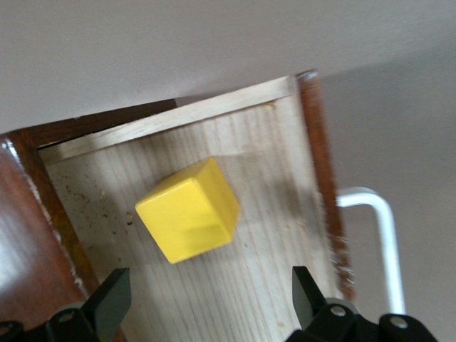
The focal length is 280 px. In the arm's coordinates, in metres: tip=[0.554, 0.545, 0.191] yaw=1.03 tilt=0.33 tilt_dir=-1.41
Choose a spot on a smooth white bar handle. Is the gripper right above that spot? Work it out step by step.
Smooth white bar handle: at (352, 196)
Spot straight below the gripper: (227, 238)
Error right in the image ~ 0.083 m
Error up in the image ~ 0.033 m
Image right, in the arm's axes = (cos(yaw), sin(yaw)) = (cos(1.03), sin(1.03)) = (0.515, 0.857)
Image up, in the arm's axes = (-sin(yaw), cos(yaw)) = (-0.857, 0.515)
Move = error right * image right + error up * image up = 0.083 * (0.515, 0.857) + 0.033 * (-0.857, 0.515) = (0.014, 0.088) m
Target = tip + move = (0.554, 0.545) + (0.014, 0.088) = (0.568, 0.633) m
Length of the move = sqrt(0.014**2 + 0.088**2) = 0.089 m
Lined up (within 0.02 m)? 0.089 >= 0.02, so no
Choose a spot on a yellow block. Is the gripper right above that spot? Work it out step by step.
Yellow block: at (189, 213)
Spot straight below the gripper: (227, 238)
Error right in the image ~ -0.012 m
Error up in the image ~ 0.037 m
Image right, in the arm's axes = (cos(yaw), sin(yaw)) = (cos(1.03), sin(1.03)) = (0.515, 0.857)
Image up, in the arm's axes = (-sin(yaw), cos(yaw)) = (-0.857, 0.515)
Move = error right * image right + error up * image up = -0.012 * (0.515, 0.857) + 0.037 * (-0.857, 0.515) = (-0.038, 0.009) m
Target = tip + move = (0.554, 0.545) + (-0.038, 0.009) = (0.516, 0.554) m
Length of the move = sqrt((-0.038)**2 + 0.009**2) = 0.039 m
Lined up (within 0.02 m)? 0.039 >= 0.02, so no
